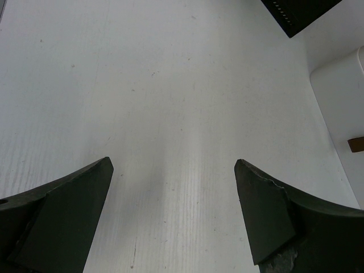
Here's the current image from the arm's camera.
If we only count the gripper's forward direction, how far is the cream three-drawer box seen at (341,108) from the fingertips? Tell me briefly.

About 17.6 centimeters.

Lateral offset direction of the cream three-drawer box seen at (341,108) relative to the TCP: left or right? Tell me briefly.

Right, no doubt.

